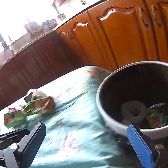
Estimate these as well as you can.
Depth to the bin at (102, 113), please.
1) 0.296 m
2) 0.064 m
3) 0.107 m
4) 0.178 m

4) 0.178 m

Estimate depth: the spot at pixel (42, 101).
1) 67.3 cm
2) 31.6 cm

2) 31.6 cm

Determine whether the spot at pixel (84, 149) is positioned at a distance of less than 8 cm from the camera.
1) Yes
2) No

2) No

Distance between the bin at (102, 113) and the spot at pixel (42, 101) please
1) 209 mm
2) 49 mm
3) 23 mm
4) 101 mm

1) 209 mm

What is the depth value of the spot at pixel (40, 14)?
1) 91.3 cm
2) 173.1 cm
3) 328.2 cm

2) 173.1 cm

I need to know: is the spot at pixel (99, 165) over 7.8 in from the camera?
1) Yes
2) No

2) No

